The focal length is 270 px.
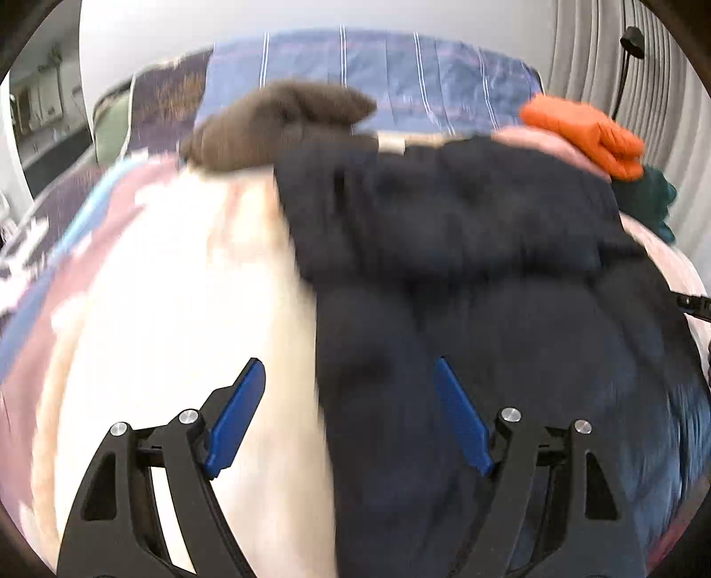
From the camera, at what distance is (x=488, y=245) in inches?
6.59

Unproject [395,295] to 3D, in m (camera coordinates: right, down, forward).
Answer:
(0.026, 0.003, 0.155)

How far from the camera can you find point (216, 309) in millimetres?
178

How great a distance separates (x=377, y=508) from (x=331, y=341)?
0.09 meters

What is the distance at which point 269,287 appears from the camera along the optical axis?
189mm

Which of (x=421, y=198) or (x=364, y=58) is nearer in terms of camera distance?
(x=421, y=198)

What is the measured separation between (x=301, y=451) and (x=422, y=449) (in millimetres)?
59

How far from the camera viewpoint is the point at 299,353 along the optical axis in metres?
0.15

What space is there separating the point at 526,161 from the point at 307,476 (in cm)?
28.3

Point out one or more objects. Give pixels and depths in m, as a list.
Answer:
- brown fleece (276, 124): 0.298 m
- black puffer jacket (467, 266): 0.162 m

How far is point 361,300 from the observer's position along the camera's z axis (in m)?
0.15

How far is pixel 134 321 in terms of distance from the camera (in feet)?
0.58

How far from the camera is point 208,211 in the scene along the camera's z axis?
0.28 m

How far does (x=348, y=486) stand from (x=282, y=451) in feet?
0.12

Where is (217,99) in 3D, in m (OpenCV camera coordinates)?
(-0.468, -0.671, 0.705)

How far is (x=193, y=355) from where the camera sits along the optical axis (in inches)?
6.06

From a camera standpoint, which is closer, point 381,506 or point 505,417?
point 505,417

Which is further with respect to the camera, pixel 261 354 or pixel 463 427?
pixel 261 354
